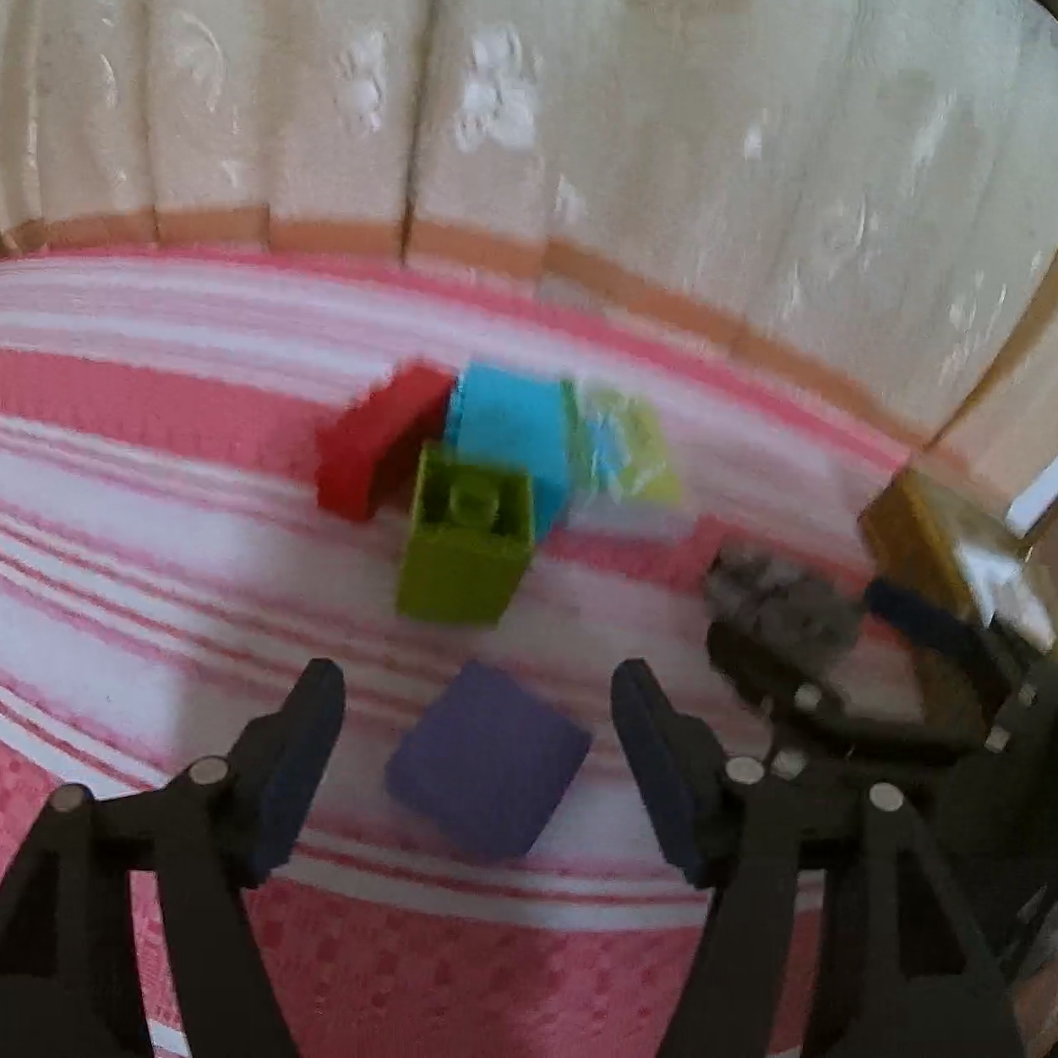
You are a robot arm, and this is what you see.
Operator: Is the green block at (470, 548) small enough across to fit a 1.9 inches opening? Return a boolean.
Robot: True
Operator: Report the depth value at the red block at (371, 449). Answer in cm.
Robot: 15.1 centimetres.
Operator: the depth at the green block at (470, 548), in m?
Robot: Depth: 0.126 metres.
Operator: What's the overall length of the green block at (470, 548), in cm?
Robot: 4.6 centimetres end to end.
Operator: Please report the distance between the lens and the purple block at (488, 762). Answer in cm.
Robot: 11.7 centimetres.
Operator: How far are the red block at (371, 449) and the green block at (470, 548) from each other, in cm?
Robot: The distance is about 4.9 centimetres.
